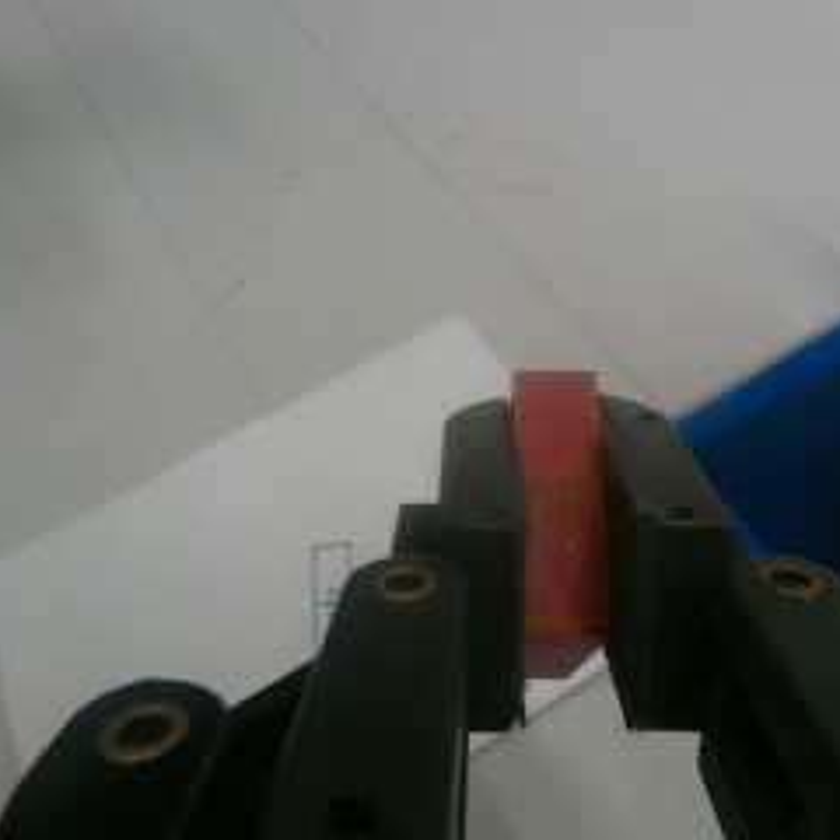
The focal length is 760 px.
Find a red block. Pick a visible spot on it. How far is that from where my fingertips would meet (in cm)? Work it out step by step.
Where the fingertips would meet: pixel (541, 463), depth: about 11.2 cm
Red block: pixel (558, 425), depth: about 10.0 cm
Forward = object depth - fingertip depth = 10.0 - 11.2 = -1.2 cm
Right of the fingertips: about 0.1 cm
Down from the fingertips: about -0.6 cm
Straight-line distance = sqrt(forward^2 + right^2 + down^2) = sqrt((-1.2)^2 + 0.1^2 + (-0.6)^2) = 1.3 cm
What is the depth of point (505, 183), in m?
0.263
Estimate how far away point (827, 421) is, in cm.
18.3
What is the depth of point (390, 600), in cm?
6.8
